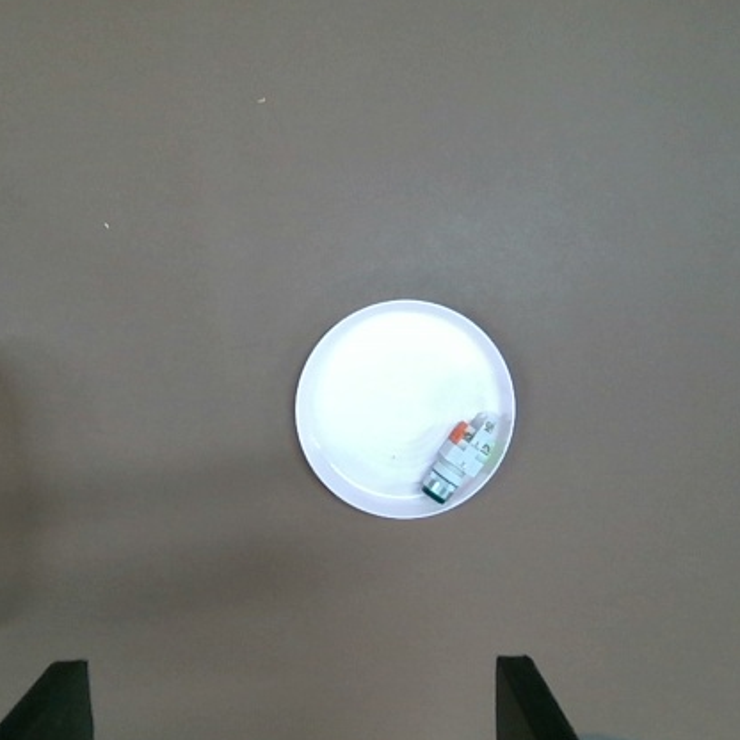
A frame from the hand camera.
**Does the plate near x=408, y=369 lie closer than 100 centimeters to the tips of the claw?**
yes

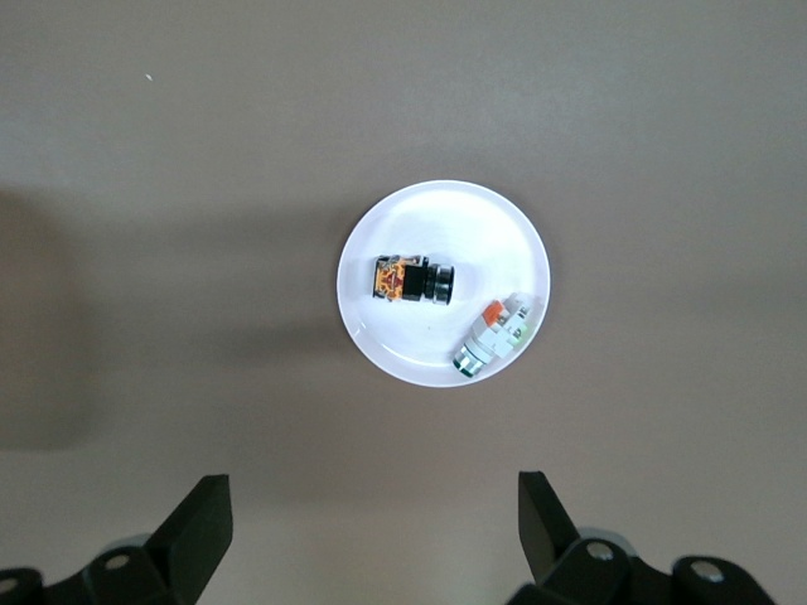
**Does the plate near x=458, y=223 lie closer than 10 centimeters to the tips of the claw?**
no

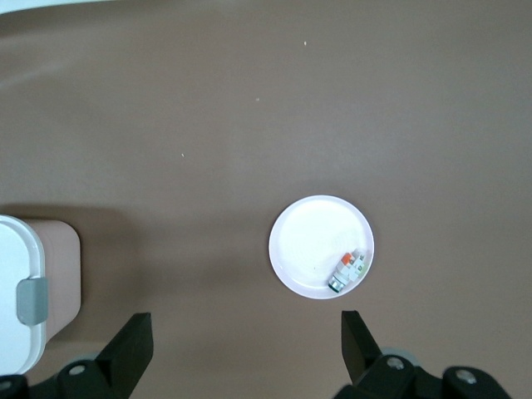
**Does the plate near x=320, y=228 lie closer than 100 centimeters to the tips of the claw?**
yes

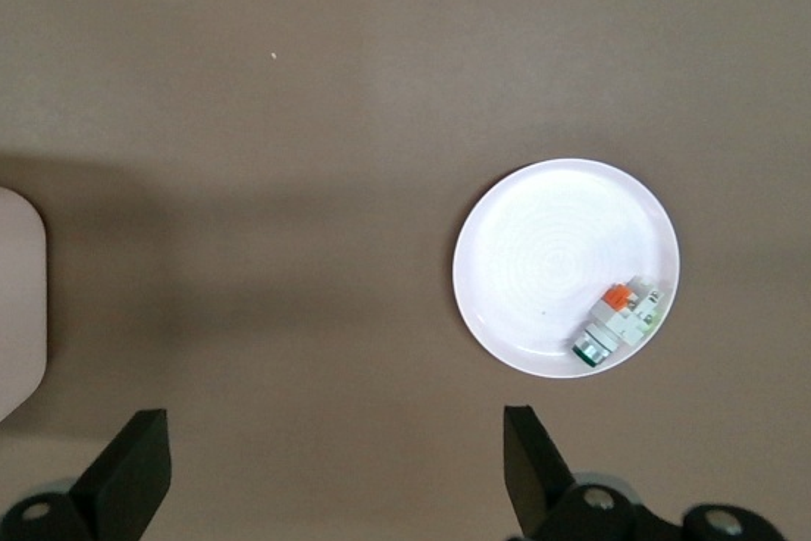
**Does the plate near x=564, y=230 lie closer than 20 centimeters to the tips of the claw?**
no

